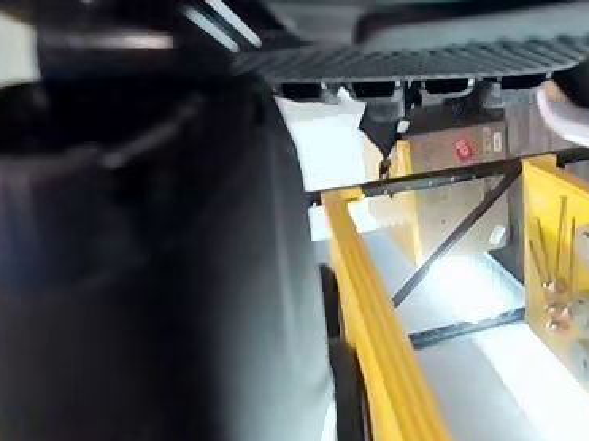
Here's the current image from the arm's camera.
From the viewpoint of this photo, the spot at pixel 424,433 is 40.5 cm away.
The spot at pixel 307,438 lies at roughly 8.3 cm from the camera.
A string stretched from the spot at pixel 304,435 to the spot at pixel 523,64 would measure 7.1 cm.
In camera coordinates, the spot at pixel 304,435 has a depth of 8.1 cm.
Between the spot at pixel 270,413 and the spot at pixel 307,438, the distance is 1.8 cm.
A straight line from the spot at pixel 500,5 to the spot at pixel 54,197 would be 5.3 cm long.
Relative to the camera, the spot at pixel 523,64 sits at a depth of 7.4 cm.
From where the picture was taken, the spot at pixel 54,197 is about 4.6 cm away.
